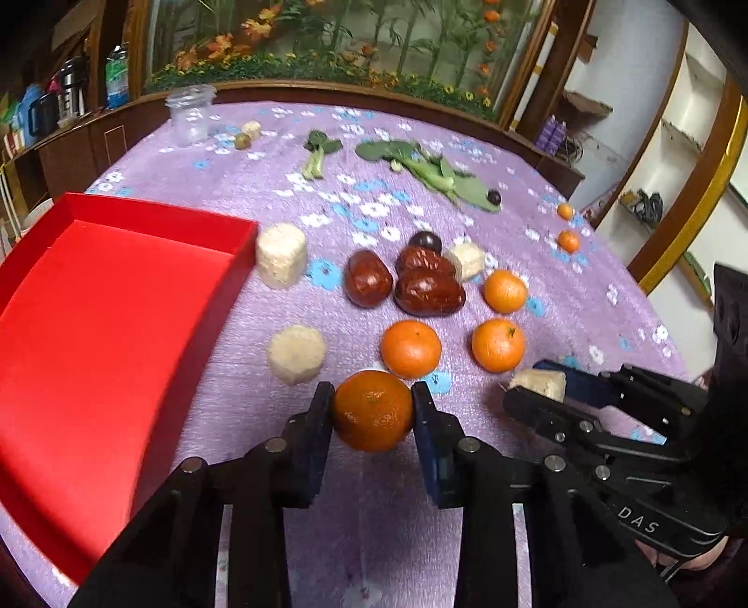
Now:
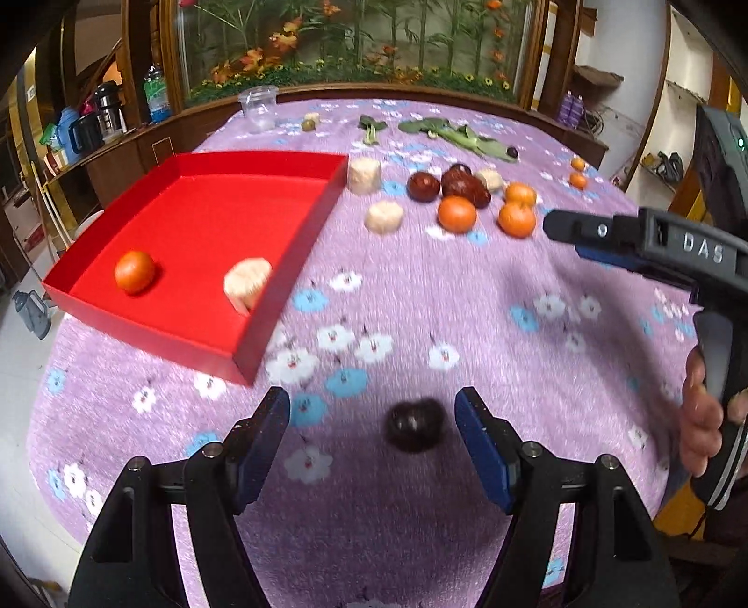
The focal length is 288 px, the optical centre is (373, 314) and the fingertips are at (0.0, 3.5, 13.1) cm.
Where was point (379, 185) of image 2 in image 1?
[303, 271]
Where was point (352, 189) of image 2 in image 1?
[262, 275]
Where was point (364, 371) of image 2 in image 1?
out of view
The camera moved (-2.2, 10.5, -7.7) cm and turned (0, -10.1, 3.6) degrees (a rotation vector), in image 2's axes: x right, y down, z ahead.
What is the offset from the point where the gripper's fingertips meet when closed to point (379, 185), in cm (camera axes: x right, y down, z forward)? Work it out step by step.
In image 1: (303, 271)
Lens distortion: too large to triangulate
Depth by eye ≈ 27.4 cm
Right of the camera ≈ 0.6 cm
Down from the camera ≈ -13.3 cm
From the fingertips = (right, down, depth) - fingertips = (0.6, -13.3, 27.4) - (0.0, 3.5, 13.1) = (0.6, -16.8, 14.3) cm
Between the fingers? no
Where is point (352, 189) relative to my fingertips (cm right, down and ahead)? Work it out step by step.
In image 1: (262, 275)
Lens distortion: too large to triangulate
Depth by eye ≈ 26.9 cm
Right of the camera ≈ -2.1 cm
Down from the camera ≈ -12.6 cm
From the fingertips = (right, down, depth) - fingertips = (-2.1, -12.6, 26.9) - (0.0, 3.5, 13.1) = (-2.1, -16.1, 13.8) cm
Between the fingers? no
